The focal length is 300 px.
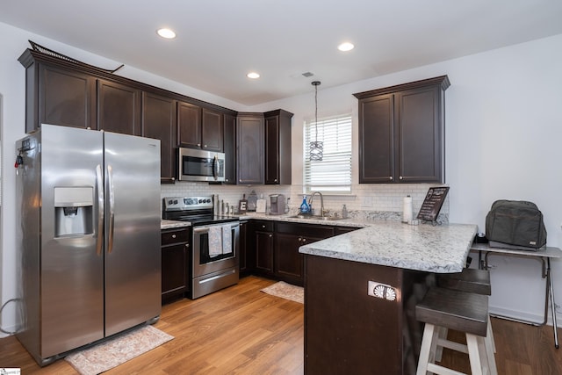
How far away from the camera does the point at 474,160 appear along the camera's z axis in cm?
330

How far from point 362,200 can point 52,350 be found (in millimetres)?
3524

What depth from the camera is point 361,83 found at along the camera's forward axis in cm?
410

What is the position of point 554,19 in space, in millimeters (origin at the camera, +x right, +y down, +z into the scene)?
(2399, -1471, 2635)

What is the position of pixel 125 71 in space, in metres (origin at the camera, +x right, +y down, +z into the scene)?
(-1.84, -1.36, 3.54)

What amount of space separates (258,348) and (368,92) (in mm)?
2982

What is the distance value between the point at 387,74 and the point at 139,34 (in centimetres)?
289

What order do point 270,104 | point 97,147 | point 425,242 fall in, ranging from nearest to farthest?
point 425,242, point 97,147, point 270,104

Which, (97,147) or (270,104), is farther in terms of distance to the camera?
(270,104)

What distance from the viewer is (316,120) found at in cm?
451

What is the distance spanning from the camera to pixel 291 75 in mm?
3895

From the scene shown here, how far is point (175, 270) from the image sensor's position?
3.37 m

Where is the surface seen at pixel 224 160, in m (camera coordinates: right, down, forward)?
(-0.83, -0.40, 4.41)

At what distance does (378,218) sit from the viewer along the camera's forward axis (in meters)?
3.88

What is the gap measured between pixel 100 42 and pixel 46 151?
141 cm

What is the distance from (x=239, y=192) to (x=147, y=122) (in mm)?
2044

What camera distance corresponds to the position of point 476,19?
2598mm

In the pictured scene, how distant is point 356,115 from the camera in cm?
415

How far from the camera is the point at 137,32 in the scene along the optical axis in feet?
9.10

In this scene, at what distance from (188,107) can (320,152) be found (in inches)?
71.7

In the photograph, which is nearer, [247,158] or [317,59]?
[317,59]

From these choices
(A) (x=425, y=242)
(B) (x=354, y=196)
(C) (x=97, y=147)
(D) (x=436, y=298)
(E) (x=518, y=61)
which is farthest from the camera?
(B) (x=354, y=196)

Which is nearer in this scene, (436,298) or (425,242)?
(436,298)
